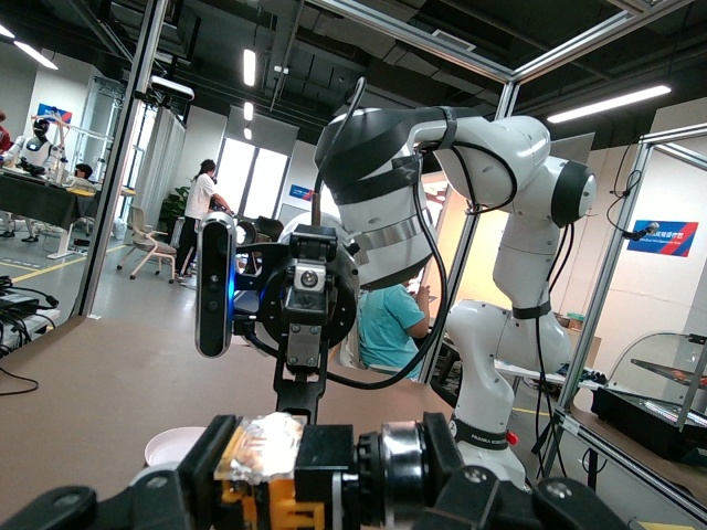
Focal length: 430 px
Distance from camera: which is greater, point <149, 102> or point <565, 212>?
point <149, 102>
For this image, determine the depth of the orange switch at <271, 465>. A rough figure will do.
13cm
What is the distance between the orange switch at <271, 465> and point <86, 285>, measured point to point? A rough figure will do.
130cm
Give the depth of point <156, 497> relative to the camera. A rough figure will do.
10cm
Camera-to-point <86, 285> range? A rough figure will do.
120cm
Is the gap between the camera and point <340, 441> smaller than 30cm?
yes
Report the depth value at point <294, 304>. A rough figure will do.
34cm
Tell me the distance from the viewpoint to point <46, 384>. A rough figure will do.
84cm
